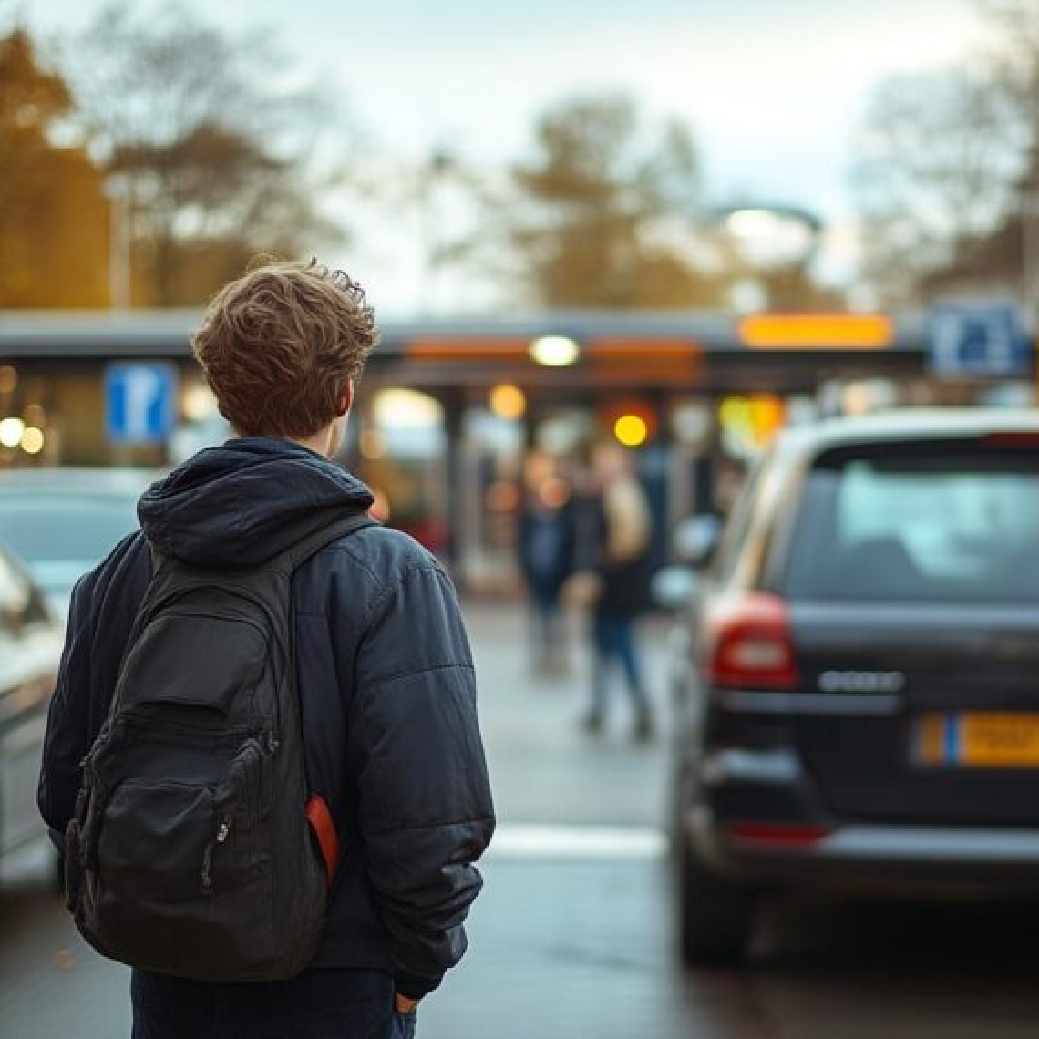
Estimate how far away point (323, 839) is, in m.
2.826
